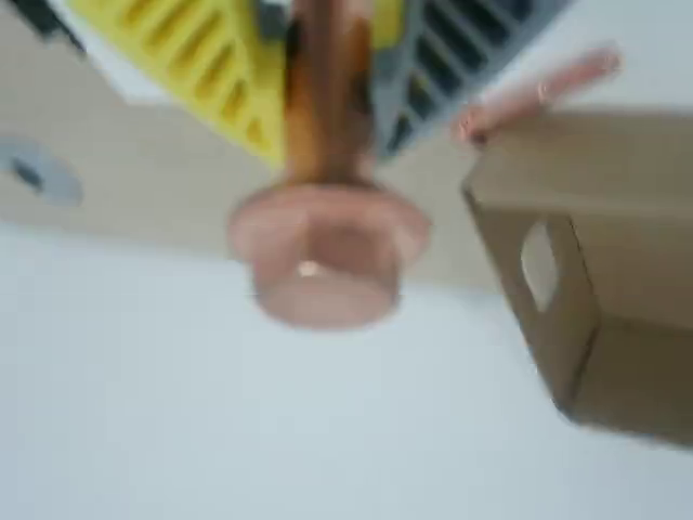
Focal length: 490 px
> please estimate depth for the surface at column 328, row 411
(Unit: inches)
16.4 inches from the camera.
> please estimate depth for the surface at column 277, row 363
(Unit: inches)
16.5 inches from the camera.
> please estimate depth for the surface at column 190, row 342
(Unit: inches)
16.6 inches from the camera.
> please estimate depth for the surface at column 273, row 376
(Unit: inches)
16.6 inches from the camera.
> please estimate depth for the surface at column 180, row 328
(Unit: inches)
16.7 inches from the camera.
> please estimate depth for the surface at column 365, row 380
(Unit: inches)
16.4 inches from the camera.
